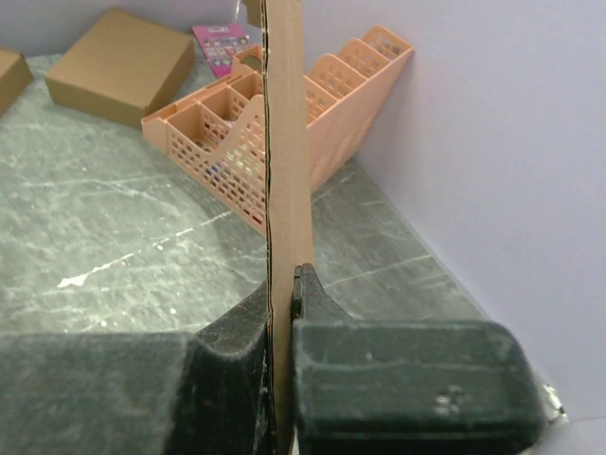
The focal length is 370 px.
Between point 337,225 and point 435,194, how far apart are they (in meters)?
0.200

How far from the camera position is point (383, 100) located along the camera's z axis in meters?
0.727

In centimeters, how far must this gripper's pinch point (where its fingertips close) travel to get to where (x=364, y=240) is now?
60.1

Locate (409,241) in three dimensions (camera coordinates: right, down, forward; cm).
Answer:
(20.6, 3.4, 77.2)

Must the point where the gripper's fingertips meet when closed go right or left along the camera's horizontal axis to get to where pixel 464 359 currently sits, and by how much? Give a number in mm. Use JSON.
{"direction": "right", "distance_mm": 17}

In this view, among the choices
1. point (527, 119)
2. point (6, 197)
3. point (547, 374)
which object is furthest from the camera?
point (547, 374)

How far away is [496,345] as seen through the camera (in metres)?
0.034

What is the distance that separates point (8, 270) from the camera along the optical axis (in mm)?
531

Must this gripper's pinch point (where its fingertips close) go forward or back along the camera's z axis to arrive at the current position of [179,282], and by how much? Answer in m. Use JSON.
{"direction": "forward", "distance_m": 0.442}

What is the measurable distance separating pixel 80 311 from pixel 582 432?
0.804 m

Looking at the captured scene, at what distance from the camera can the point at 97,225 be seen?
603mm

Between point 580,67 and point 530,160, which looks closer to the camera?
point 580,67

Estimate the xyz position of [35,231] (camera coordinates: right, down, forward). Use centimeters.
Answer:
(-42.5, 1.1, 57.0)

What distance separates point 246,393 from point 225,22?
3.723 ft

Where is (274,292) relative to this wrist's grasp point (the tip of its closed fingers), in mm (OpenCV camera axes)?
(-7, 2, -45)

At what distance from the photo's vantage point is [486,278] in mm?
704

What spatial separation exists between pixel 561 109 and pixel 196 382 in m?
0.614

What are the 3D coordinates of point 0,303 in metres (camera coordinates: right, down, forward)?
(-0.425, 0.108, 0.506)

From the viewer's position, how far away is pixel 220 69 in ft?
2.895

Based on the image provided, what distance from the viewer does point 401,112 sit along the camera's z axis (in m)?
0.715

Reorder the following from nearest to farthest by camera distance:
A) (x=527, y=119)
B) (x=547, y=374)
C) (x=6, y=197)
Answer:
1. (x=527, y=119)
2. (x=6, y=197)
3. (x=547, y=374)

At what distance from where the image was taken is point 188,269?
23.90 inches

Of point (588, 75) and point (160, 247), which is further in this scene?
point (160, 247)

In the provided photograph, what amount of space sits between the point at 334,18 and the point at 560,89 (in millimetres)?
451

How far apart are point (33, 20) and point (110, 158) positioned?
0.344 metres

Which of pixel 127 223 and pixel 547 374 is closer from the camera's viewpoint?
pixel 127 223

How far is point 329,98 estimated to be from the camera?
1.682 ft
